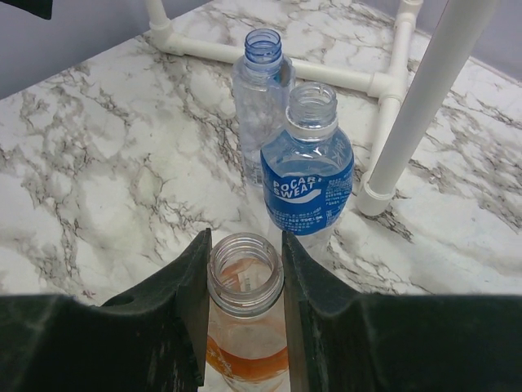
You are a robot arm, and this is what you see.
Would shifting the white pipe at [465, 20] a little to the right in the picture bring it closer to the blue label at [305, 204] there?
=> no
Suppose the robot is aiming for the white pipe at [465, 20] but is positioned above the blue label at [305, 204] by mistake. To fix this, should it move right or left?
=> right
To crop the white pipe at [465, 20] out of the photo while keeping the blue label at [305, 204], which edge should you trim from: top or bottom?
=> top
